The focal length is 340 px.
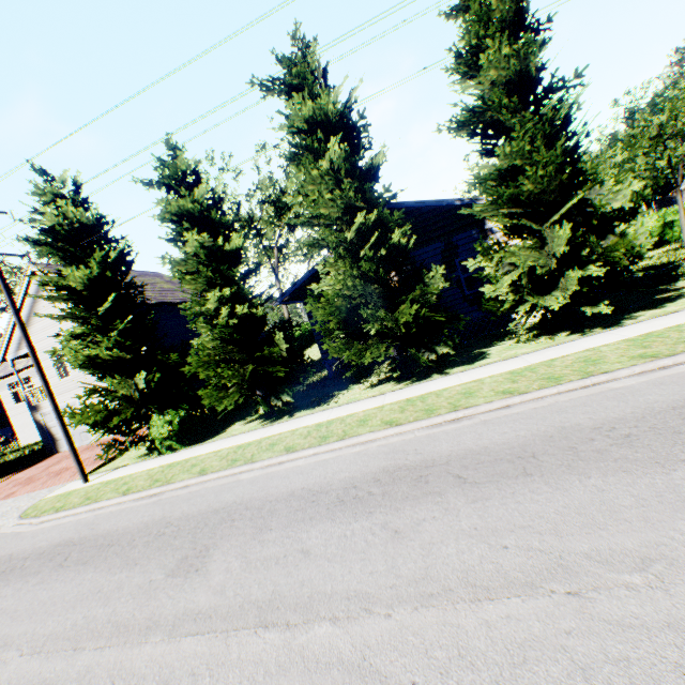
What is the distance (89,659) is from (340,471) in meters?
4.14

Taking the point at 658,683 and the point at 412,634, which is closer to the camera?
the point at 658,683

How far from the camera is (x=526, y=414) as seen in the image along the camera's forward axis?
6355 millimetres

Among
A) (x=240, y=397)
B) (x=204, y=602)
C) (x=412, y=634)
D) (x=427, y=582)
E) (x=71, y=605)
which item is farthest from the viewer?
(x=240, y=397)

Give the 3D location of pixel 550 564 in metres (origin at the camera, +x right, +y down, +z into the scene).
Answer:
(1.94, 2.07, 3.19)

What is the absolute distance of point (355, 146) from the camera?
11.0 m

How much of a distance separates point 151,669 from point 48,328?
24.1 m

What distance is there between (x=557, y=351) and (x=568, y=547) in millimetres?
6929

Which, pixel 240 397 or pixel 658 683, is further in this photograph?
pixel 240 397

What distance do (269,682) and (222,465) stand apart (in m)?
6.82

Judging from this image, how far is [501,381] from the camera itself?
822 centimetres

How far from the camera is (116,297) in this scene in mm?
13430

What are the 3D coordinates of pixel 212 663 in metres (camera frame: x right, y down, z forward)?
(-1.29, 3.18, 3.40)

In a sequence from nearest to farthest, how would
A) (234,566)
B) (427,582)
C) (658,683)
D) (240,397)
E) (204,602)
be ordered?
1. (658,683)
2. (427,582)
3. (204,602)
4. (234,566)
5. (240,397)

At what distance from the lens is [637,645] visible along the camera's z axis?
2.37 m

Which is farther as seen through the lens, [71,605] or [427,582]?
[71,605]

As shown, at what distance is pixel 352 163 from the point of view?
33.9 feet

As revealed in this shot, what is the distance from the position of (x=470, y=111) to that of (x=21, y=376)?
37007 mm

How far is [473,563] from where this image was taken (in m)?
3.50

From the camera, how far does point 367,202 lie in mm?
10992

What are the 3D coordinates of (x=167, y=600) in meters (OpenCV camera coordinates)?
(-2.34, 3.46, 4.58)

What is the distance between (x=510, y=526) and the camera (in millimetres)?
3822

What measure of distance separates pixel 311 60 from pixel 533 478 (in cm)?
1293
